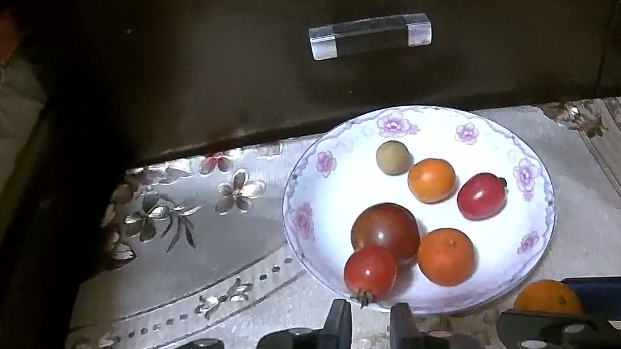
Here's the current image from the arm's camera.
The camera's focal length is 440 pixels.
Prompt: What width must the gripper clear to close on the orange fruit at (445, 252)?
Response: 0.034 m.

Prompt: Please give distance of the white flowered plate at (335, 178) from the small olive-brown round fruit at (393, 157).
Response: 0.045 m.

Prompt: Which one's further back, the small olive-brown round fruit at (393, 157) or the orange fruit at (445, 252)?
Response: The small olive-brown round fruit.

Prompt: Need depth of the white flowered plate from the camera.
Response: 0.318 m.

